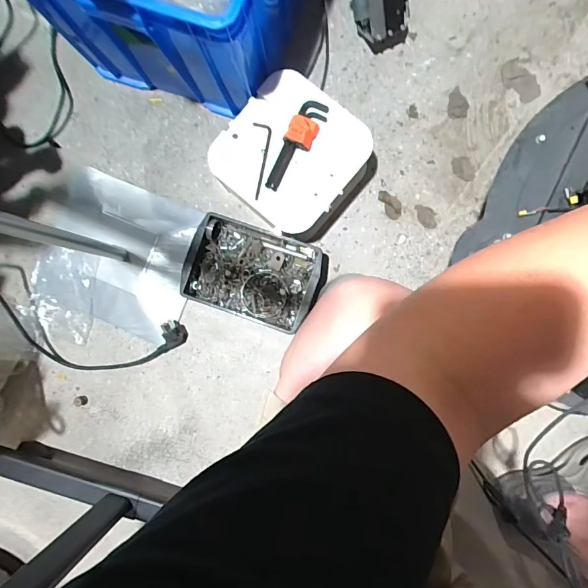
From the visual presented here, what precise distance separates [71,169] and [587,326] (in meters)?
0.949

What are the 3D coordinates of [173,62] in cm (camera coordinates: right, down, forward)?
(-21.3, -41.0, 70.2)

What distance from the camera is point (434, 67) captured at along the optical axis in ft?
2.661

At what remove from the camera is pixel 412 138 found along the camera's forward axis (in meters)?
0.815

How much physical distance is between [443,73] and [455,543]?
917mm

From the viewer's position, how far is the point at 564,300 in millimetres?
202

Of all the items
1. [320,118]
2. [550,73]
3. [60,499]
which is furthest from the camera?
[60,499]

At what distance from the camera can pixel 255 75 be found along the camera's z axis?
2.356 ft

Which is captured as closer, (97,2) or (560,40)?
(97,2)

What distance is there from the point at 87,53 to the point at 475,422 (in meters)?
0.962

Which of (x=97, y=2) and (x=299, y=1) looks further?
(x=299, y=1)

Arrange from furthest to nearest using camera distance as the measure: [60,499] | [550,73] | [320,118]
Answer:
[60,499] > [550,73] > [320,118]

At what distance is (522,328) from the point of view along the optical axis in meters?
0.205

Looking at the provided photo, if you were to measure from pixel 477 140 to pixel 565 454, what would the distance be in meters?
0.630

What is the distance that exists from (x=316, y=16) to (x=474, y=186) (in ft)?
1.578

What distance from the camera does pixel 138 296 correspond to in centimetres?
85.1

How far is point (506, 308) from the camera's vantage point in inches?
8.10

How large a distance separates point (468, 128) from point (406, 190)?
173 millimetres

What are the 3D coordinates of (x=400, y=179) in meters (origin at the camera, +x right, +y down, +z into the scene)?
(0.219, -0.234, 0.814)

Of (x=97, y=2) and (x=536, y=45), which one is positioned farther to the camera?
(x=536, y=45)

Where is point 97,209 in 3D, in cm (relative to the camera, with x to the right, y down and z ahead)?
(-41.9, -18.0, 84.6)

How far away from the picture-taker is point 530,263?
210mm

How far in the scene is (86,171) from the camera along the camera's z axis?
33.70 inches
